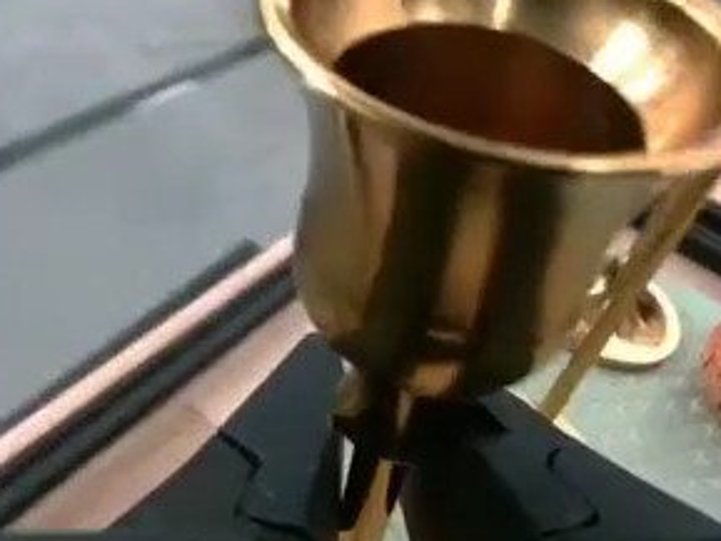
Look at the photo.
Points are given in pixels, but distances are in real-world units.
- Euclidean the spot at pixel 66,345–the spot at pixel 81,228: 347 mm
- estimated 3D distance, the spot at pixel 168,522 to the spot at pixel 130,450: 382 mm
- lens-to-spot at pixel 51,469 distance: 389 mm
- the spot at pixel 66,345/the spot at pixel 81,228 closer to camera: the spot at pixel 66,345
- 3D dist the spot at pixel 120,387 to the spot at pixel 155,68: 2059 mm
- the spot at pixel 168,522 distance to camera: 60 mm
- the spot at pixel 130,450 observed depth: 419 mm
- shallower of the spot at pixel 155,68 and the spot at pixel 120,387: the spot at pixel 120,387
